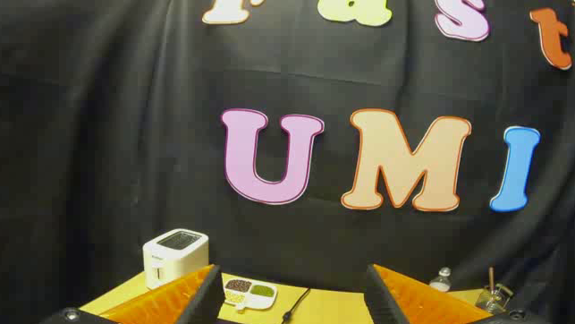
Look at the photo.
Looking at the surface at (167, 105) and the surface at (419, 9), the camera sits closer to the surface at (419, 9).
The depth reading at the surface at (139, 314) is 8 cm.
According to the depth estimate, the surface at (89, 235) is 74 cm from the camera.
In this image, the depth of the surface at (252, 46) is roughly 81 cm.
